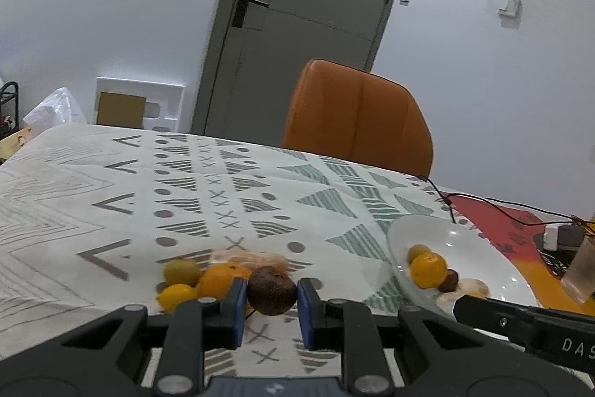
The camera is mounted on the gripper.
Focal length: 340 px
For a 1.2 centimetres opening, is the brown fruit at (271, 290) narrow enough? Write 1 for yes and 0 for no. 0
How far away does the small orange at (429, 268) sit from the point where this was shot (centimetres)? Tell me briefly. Looks like 30.1 centimetres.
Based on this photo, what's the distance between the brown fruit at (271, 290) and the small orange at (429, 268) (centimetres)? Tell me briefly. Straight line: 22.4 centimetres.
